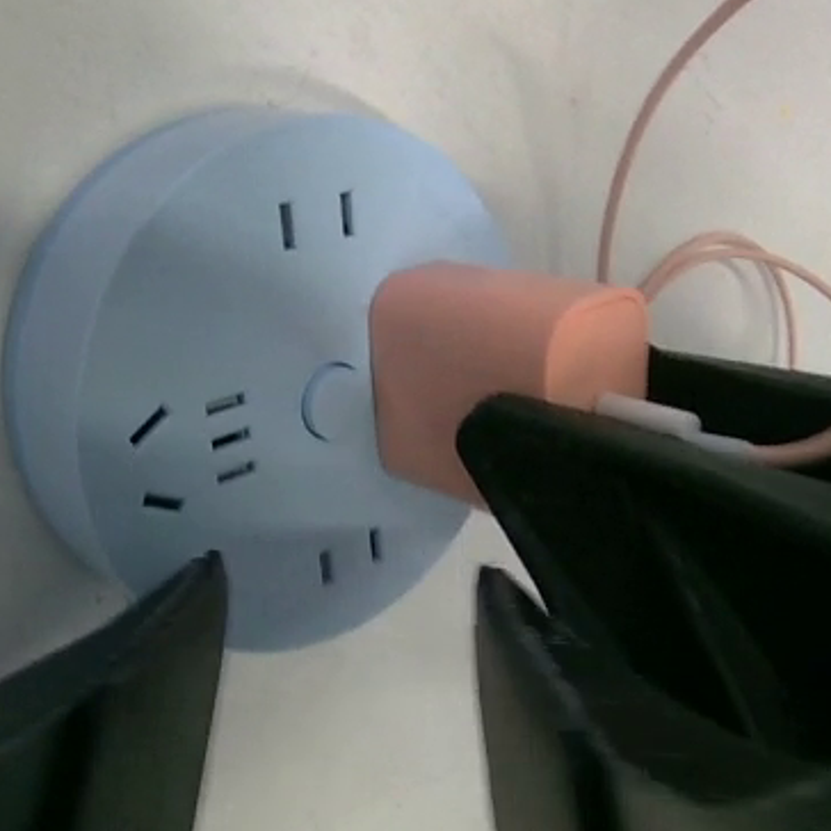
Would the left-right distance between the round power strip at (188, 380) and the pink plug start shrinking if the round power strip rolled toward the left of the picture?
no
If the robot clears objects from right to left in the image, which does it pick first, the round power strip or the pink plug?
the pink plug
